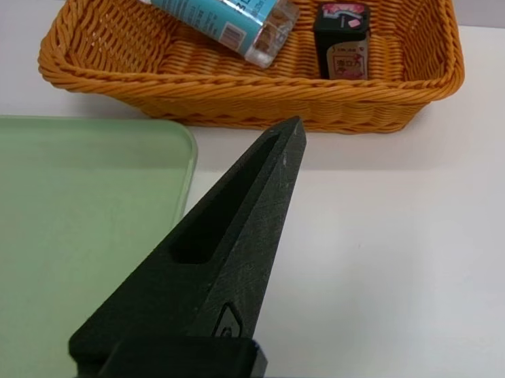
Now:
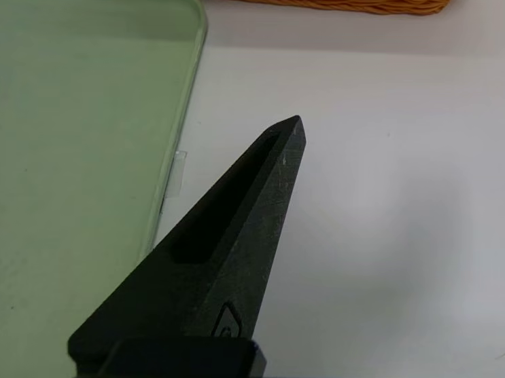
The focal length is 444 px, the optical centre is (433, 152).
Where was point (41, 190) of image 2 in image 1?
[43, 320]
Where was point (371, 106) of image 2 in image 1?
[343, 221]
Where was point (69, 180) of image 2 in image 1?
[69, 308]
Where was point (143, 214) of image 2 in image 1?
hidden
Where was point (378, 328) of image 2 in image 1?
out of view
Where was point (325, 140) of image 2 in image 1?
[303, 255]
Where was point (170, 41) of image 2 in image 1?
[164, 170]
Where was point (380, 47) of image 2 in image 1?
[350, 164]
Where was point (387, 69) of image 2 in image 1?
[357, 185]
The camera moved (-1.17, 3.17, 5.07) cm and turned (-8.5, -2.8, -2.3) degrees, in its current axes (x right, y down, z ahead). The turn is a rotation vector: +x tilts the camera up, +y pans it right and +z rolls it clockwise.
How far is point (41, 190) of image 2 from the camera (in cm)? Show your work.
Same point in image 1: (43, 320)
Lens distortion: small
With the camera's turn undone = (43, 320) rotated by (8.5, 2.8, 2.3) degrees = (90, 229)
Parallax in x = 90 − 41 = 49 px
Pixels from centre = 90 − 433 = -343 px
Depth = (focal length × move right − pixels from centre × move ahead) ÷ parallax = (444 × (-1.17) − (-343) × 5.07) ÷ 49 = (-519.48 − (-1739.01)) ÷ 49 = 1219.53 ÷ 49 = 24.9 cm
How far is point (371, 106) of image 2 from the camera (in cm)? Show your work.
Same point in image 1: (343, 221)
Lens distortion: small
With the camera's turn undone = (343, 221) rotated by (8.5, 2.8, 2.3) degrees = (365, 151)
Parallax in y = 151 − 106 = 45 px
Pixels from centre = 151 − 152 = -1 px
Depth = (focal length × move down − pixels from centre × move ahead) ÷ parallax = (444 × 3.17 − (-1) × 5.07) ÷ 45 = (1407.48 − (-5.07)) ÷ 45 = 1412.55 ÷ 45 = 31.4 cm
